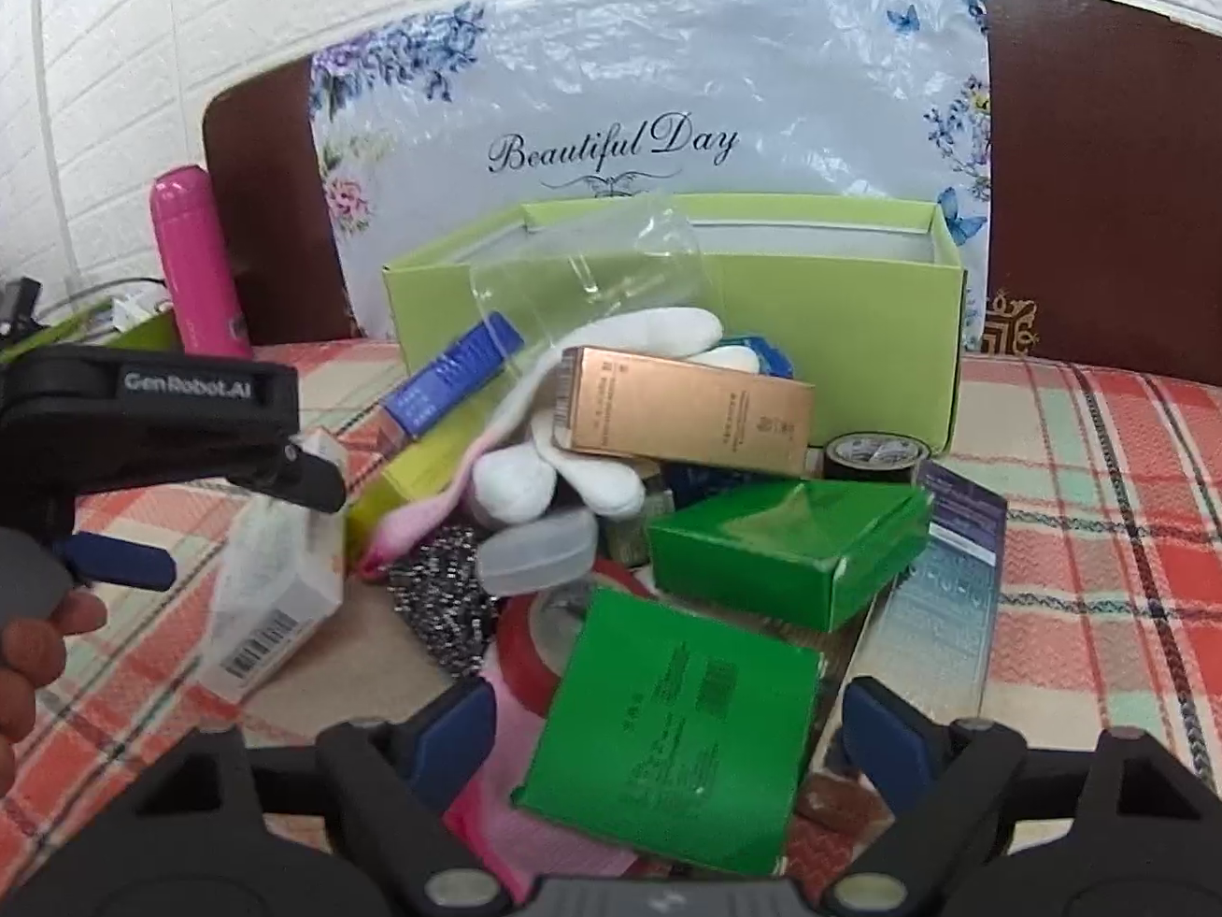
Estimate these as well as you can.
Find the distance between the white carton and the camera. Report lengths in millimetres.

Close to 205mm.

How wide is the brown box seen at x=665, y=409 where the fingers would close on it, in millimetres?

Roughly 30mm.

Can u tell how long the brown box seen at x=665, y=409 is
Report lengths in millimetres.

Roughly 78mm at its longest.

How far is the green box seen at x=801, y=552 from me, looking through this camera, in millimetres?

Around 169mm.

